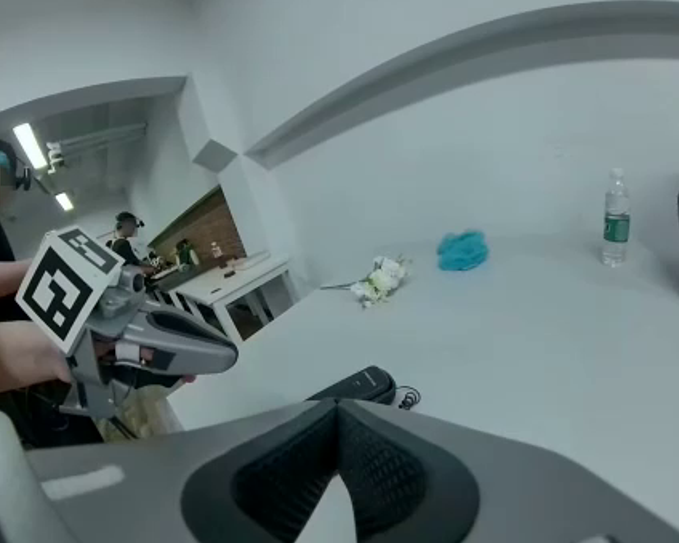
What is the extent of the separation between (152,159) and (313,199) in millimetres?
2939

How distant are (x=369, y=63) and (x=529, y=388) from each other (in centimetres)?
109.6

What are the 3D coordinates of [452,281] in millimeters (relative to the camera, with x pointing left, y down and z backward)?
(-294, 23, -597)

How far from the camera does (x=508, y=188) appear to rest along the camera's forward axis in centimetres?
76.6

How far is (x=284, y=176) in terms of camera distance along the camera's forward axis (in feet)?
4.822

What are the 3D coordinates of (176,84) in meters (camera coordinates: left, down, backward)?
(1.068, -1.260, -1.216)

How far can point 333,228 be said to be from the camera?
1.371m

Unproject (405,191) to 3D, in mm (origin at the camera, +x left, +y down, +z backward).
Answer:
(-290, -354, -1024)

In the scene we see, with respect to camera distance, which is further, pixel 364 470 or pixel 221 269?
pixel 221 269

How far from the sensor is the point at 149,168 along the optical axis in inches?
113.81

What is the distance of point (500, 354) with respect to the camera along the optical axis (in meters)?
0.325

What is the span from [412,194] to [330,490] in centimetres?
103.9

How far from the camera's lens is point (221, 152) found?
1421mm

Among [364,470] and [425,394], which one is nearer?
[364,470]

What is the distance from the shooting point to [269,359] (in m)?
0.510

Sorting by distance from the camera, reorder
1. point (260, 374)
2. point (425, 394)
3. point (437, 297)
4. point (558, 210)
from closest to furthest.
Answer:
point (425, 394) < point (260, 374) < point (437, 297) < point (558, 210)

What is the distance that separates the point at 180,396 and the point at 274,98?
135.9cm

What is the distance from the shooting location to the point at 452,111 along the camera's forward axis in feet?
2.568

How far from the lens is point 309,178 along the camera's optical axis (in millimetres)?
1345

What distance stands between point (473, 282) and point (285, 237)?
1.330 metres

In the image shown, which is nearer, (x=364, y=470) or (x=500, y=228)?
(x=364, y=470)

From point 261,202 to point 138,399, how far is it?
2091mm

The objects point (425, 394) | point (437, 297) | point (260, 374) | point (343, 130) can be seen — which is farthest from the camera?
point (343, 130)
